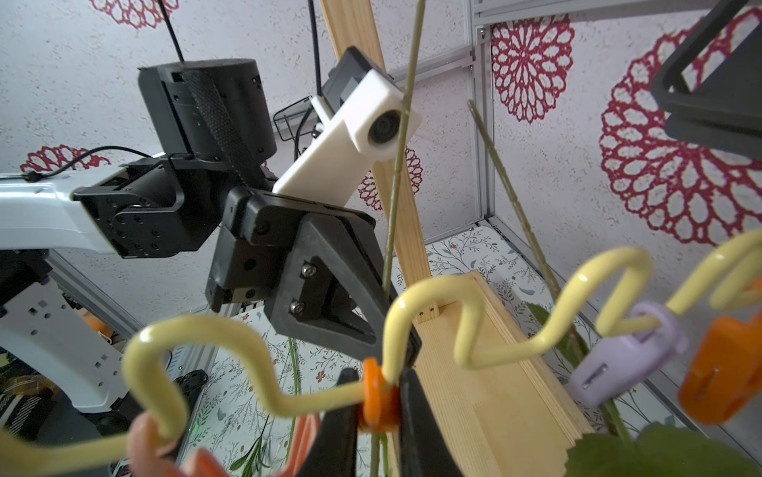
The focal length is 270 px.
Q1. Distance between end-effector fingertips and the orange clip at (379, 416)? Round it.
A1. 2 centimeters

